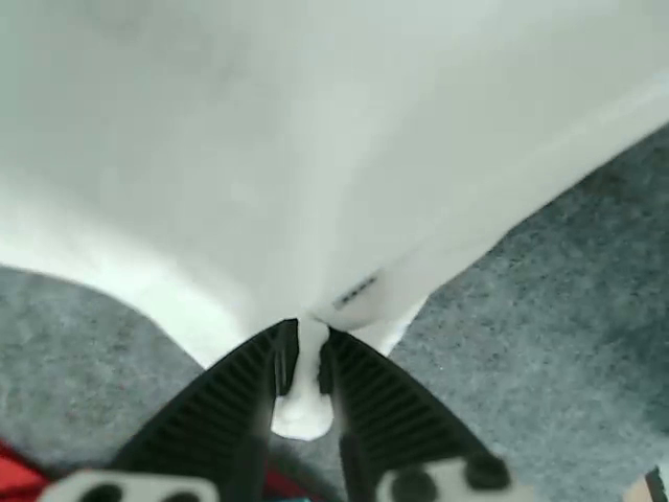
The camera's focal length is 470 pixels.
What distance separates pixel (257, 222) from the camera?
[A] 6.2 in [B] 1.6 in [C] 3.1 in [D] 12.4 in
A
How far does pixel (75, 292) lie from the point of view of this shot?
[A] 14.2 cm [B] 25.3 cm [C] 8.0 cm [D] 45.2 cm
A
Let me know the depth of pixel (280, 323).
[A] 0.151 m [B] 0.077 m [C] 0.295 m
A
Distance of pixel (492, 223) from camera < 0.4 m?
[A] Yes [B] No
A
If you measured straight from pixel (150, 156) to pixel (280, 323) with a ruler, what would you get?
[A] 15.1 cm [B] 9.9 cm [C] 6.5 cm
C
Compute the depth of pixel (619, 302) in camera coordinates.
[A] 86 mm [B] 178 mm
B
